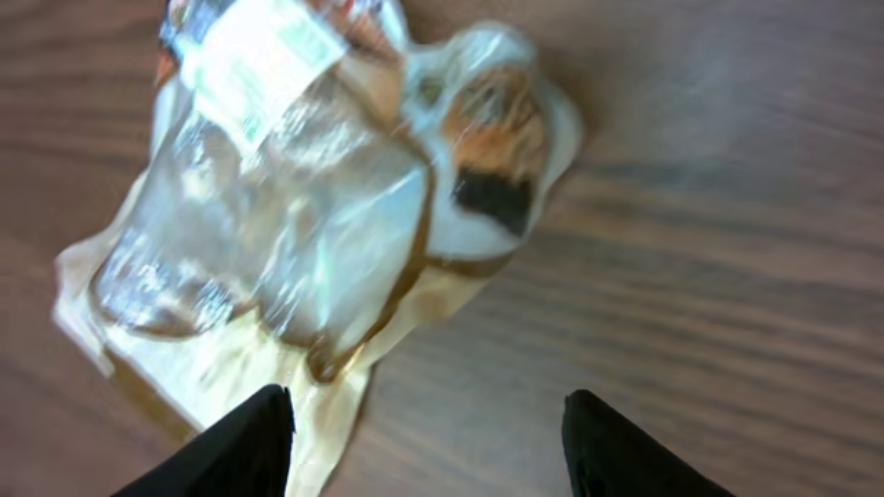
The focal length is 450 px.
left/right shift for the snack bag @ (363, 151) = left 2.1 cm
jaw tips to the snack bag forward along the approach axis = 5.2 cm
Wrist image vertical direction from the gripper axis for the snack bag = up
